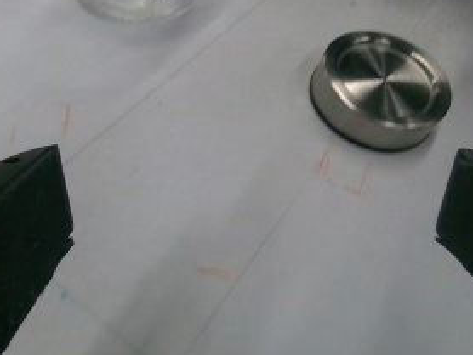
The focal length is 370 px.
Prompt: Wider than 170 mm? I mean the lid. True or false?
Response: False

